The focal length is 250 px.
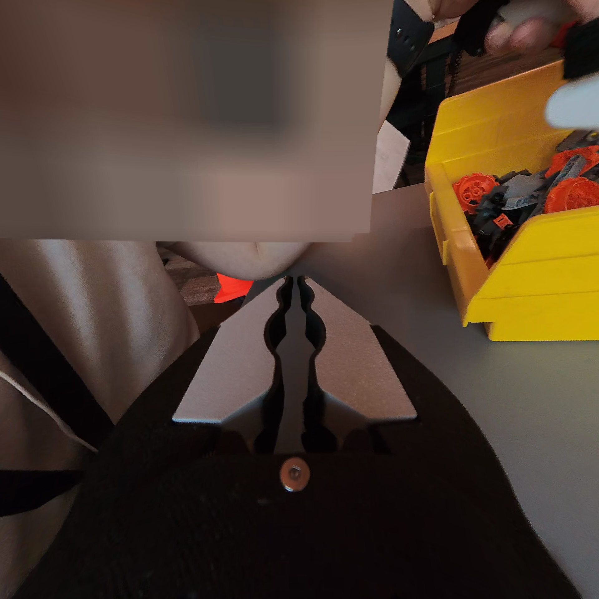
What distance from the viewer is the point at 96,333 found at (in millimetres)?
168

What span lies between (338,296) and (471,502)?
0.202 m

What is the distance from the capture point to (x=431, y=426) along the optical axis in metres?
0.062

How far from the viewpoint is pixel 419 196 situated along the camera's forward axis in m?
0.324

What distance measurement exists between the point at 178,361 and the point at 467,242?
0.186 metres

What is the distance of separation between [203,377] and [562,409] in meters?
0.181

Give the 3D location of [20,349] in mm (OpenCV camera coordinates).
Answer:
(-145, 26, 131)

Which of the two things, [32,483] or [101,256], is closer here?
[32,483]

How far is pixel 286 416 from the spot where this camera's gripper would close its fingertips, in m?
0.101

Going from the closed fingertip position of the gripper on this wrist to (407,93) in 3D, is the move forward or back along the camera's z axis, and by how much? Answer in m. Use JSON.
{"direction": "forward", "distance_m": 1.132}

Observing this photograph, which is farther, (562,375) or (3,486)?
(562,375)

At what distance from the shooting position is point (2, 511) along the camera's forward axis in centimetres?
11.6

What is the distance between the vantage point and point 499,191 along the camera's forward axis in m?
0.215

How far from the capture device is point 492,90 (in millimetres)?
218

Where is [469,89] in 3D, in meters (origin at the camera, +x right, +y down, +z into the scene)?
(1.803, -2.233, 2.667)

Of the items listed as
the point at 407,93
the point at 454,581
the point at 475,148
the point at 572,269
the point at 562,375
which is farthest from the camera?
the point at 407,93

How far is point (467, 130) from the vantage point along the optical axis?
0.239 m

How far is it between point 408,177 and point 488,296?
192.5 cm

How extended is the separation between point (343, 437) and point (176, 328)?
203 millimetres

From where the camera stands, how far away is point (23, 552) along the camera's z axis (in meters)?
0.125

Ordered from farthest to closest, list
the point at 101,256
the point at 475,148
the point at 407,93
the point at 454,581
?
the point at 407,93 → the point at 475,148 → the point at 101,256 → the point at 454,581

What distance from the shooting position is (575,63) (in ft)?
0.416

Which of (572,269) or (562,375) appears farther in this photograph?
(562,375)

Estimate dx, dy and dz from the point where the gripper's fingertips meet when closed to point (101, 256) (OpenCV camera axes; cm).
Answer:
(-13.7, -1.7, 2.2)

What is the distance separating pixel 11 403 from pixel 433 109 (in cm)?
154.1

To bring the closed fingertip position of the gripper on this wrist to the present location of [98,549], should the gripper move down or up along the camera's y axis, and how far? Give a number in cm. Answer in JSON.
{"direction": "down", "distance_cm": 5.4}

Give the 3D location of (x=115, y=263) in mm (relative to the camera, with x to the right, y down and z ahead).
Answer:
(-135, -26, 184)
